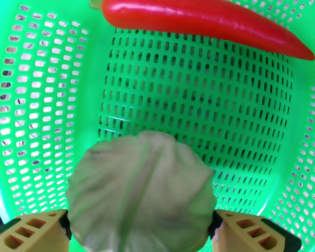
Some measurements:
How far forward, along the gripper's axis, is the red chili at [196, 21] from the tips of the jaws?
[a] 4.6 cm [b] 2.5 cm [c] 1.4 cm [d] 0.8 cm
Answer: a
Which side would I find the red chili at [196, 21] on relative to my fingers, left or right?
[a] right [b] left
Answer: a
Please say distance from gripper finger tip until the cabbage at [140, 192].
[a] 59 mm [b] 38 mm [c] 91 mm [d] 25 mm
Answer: d
